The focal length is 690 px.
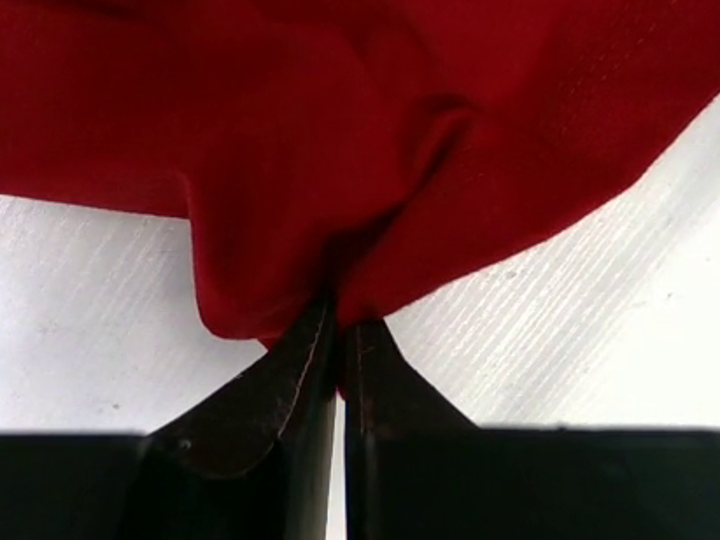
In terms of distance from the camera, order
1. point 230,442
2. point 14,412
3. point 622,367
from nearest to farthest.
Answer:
1. point 230,442
2. point 14,412
3. point 622,367

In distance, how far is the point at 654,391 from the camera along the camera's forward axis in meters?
0.21

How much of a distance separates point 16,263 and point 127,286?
0.88 inches

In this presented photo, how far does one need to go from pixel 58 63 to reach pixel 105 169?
0.071ft

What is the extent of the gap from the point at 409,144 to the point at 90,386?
91 mm

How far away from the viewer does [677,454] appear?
0.113 ft

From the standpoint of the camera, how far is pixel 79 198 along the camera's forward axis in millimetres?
138

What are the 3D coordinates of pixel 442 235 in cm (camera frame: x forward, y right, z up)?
(15.8, 1.9, 0.8)

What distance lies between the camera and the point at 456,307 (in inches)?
7.00

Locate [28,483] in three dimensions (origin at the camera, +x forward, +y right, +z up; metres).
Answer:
(0.033, -0.016, -0.010)

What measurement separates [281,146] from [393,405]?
0.07 metres

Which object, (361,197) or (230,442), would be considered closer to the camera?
(230,442)

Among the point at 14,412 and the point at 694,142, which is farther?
the point at 694,142

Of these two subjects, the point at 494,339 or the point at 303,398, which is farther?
the point at 494,339

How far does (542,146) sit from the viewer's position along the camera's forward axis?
16.4cm

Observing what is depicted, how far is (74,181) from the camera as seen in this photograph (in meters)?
0.14

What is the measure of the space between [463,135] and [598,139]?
3.6cm

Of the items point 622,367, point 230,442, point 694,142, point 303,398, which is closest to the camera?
point 230,442

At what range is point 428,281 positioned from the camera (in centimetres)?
16.1

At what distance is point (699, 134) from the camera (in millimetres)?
176

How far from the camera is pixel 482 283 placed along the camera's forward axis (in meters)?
0.18

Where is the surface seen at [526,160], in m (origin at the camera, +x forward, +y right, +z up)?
(0.162, 0.040, 0.026)

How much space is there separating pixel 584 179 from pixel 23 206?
0.13 m
